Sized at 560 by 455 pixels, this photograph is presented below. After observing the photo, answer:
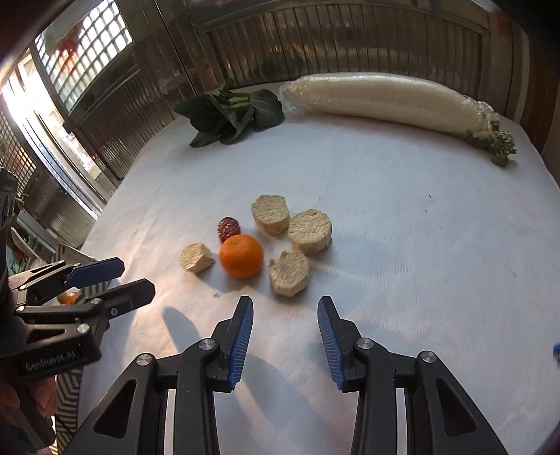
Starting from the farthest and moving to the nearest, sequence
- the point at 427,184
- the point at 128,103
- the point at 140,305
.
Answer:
the point at 128,103
the point at 427,184
the point at 140,305

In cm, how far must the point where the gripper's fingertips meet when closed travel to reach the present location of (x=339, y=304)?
3.7

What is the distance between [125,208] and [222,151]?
181 millimetres

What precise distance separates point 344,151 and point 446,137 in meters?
0.153

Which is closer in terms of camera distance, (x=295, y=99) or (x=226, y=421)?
(x=226, y=421)

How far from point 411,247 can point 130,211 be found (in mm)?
351

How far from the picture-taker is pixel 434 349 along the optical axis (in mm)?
101

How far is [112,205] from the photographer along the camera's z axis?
0.300 meters

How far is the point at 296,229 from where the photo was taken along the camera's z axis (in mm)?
151

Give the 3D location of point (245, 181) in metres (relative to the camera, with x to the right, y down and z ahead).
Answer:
(-0.039, -0.072, 0.221)

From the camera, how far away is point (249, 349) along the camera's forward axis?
13.2 centimetres

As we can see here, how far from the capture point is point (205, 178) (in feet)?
0.802

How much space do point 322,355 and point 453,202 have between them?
0.172 meters

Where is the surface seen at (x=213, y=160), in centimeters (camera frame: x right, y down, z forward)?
(-9.1, -11.8, 26.4)

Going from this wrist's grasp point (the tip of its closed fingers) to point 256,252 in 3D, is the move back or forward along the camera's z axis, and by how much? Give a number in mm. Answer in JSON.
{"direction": "forward", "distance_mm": 19}

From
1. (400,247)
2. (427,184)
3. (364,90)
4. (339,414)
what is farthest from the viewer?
(364,90)

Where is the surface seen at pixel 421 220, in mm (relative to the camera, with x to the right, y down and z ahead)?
(114, -23, 148)

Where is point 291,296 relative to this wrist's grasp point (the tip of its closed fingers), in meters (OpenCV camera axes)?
(0.006, -0.005, 0.011)

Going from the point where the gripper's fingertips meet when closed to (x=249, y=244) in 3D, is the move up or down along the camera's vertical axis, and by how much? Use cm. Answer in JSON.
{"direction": "up", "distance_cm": 3.9}

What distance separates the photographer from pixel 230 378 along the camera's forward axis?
0.216ft

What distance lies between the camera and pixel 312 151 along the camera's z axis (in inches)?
8.75

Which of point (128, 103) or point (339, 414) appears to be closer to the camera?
point (339, 414)

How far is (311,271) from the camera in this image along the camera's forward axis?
0.495 ft

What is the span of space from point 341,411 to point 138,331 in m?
0.179

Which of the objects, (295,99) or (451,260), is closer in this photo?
(451,260)

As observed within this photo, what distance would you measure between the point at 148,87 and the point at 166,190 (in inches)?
19.18

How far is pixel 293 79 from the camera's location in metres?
0.378
